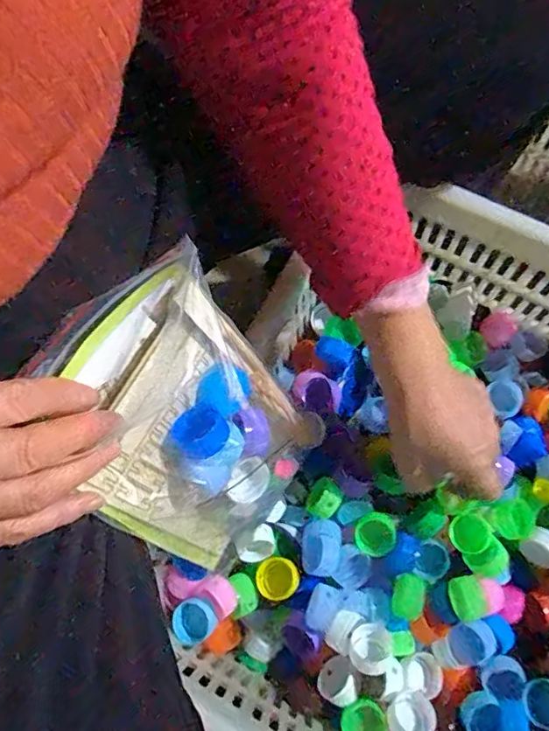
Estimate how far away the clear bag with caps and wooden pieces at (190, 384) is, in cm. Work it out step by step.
Opposite edges: (94, 298), (257, 525)
Physical size ≈ 17.8 cm
Size in pixels = √((257 - 94)² + (525 - 298)²) = 279 px
Focal length ≈ 550 px
Depth = focal length × physical size / size in pixels = 550 × 17.8 / 279 = 35.1 cm
